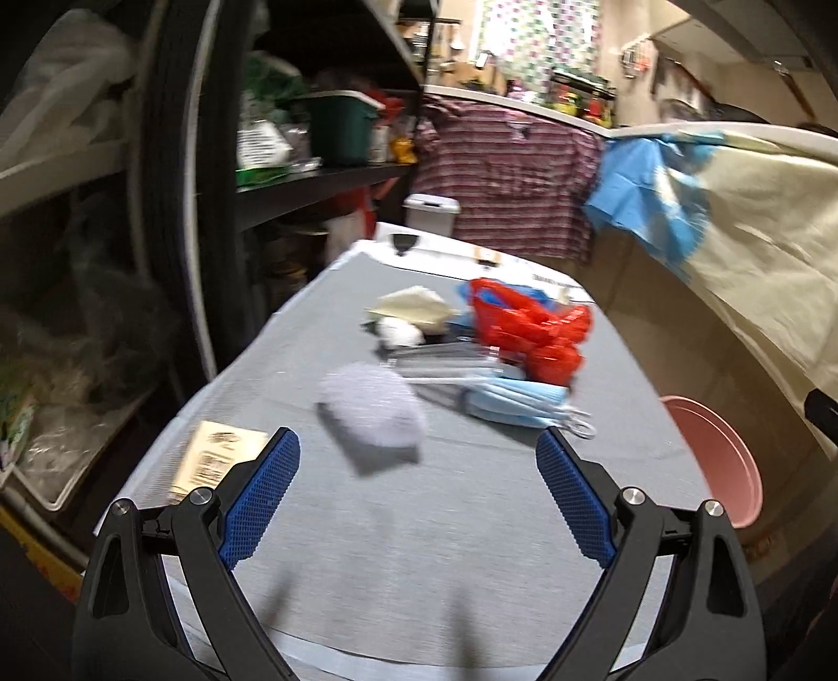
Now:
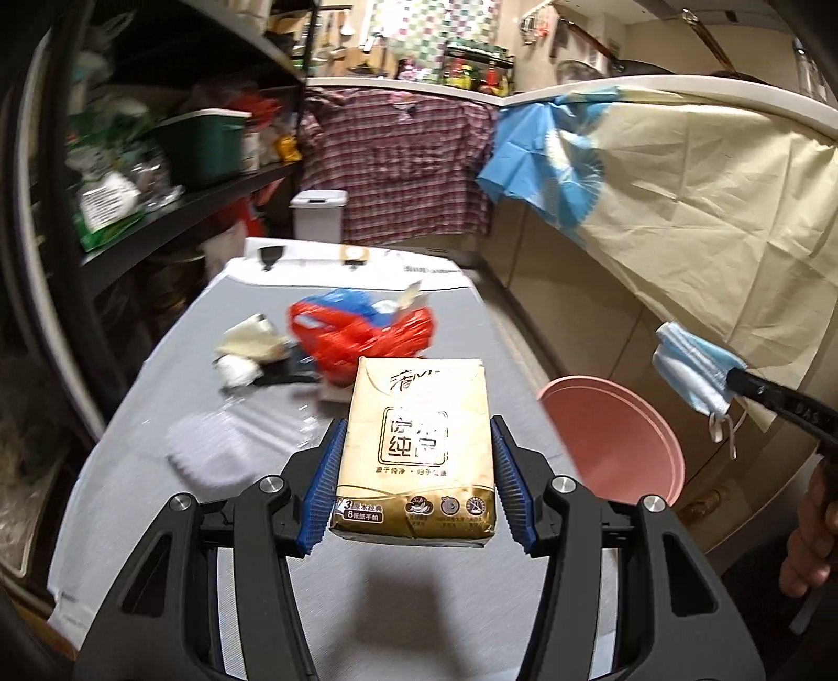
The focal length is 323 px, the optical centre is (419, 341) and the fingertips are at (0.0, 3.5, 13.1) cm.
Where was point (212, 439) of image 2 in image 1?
[389, 393]
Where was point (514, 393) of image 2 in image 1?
[645, 397]
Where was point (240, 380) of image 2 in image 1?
[405, 341]
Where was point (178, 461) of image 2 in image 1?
[334, 410]
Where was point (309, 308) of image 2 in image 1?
[489, 285]
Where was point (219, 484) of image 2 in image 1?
[385, 445]
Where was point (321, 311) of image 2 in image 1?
[504, 289]
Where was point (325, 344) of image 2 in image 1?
[506, 319]
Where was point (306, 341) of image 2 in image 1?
[482, 315]
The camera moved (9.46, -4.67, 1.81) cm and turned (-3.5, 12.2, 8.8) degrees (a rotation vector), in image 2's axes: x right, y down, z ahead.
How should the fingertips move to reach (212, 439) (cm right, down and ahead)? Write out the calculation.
Same point in image 1: (389, 393)
Lens distortion: too large to triangulate
Estimated depth ≈ 20.2 cm
Right of the camera ≈ -15.9 cm
Down from the camera ≈ 7.5 cm
From the fingertips = (right, down, depth) − fingertips = (-15.9, 7.5, 20.2) − (0.0, 3.5, 13.1) = (-15.9, 4.0, 7.1) cm
If I closed now, would that point be between the fingertips? no
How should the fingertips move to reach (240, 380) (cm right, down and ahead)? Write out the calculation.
Same point in image 1: (405, 341)
Lens distortion: too large to triangulate
Estimated depth ≈ 28.0 cm
Right of the camera ≈ -17.6 cm
Down from the camera ≈ 3.8 cm
From the fingertips = (right, down, depth) − fingertips = (-17.6, 3.8, 28.0) − (0.0, 3.5, 13.1) = (-17.6, 0.3, 14.9) cm
If I closed now, would that point be between the fingertips? no
